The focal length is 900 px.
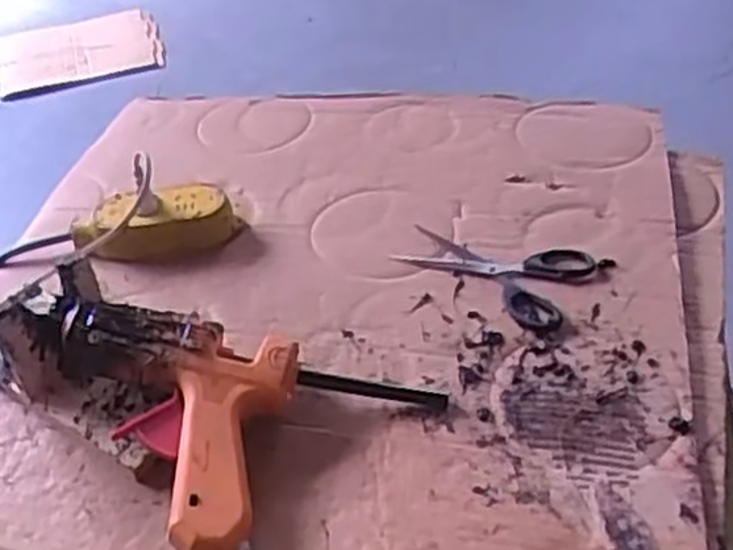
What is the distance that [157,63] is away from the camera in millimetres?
1674

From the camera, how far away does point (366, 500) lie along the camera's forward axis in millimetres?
563

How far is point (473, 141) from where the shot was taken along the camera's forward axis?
0.849 meters

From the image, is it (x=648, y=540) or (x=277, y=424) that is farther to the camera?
(x=277, y=424)

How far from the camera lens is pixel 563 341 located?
0.650m

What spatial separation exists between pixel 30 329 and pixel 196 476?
0.163 m

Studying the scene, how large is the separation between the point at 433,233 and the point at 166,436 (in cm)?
29.3

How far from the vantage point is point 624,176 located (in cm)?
78.9

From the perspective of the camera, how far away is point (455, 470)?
22.63 inches

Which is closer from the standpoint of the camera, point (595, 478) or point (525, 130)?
point (595, 478)

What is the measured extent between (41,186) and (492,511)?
1.076 metres

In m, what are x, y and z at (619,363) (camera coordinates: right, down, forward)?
(0.171, 0.060, 0.633)

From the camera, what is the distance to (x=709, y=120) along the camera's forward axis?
1.549 m

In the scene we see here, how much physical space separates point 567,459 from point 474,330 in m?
0.123

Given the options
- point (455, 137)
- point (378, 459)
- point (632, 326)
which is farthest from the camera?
point (455, 137)

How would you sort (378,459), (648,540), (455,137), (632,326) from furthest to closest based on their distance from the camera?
(455,137) > (632,326) > (378,459) > (648,540)

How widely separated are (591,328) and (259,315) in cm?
24.3

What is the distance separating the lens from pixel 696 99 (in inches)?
60.40

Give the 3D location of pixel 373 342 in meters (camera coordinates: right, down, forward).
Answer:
(0.004, 0.049, 0.661)

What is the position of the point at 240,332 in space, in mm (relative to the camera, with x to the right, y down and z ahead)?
(-96, 43, 681)

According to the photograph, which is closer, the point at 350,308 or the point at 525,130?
the point at 350,308

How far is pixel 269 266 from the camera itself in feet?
2.416

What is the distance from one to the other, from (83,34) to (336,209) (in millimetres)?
1122
